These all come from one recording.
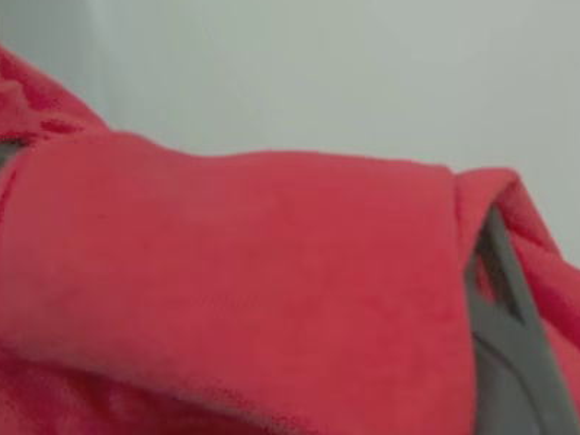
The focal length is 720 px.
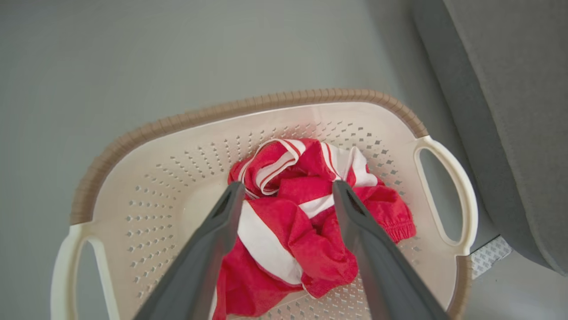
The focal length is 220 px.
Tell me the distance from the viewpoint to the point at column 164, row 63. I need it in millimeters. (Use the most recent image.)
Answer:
Roughly 304 mm from the viewpoint.
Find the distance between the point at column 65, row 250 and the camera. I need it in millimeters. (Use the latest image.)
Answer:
I'd say 128 mm.
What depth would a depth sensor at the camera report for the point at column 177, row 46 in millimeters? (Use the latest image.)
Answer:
It's 312 mm away.
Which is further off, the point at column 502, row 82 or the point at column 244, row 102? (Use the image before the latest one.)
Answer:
Looks like the point at column 244, row 102.
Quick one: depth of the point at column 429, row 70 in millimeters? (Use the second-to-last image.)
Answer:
That's 606 mm.
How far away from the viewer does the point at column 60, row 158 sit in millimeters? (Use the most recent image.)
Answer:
That's 256 mm.
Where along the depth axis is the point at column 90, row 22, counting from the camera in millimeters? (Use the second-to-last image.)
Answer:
The point at column 90, row 22 sits about 1004 mm away.
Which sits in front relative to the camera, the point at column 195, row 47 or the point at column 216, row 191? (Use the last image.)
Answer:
The point at column 216, row 191, I think.
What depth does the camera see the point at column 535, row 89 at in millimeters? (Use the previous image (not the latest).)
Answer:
I'd say 531 mm.
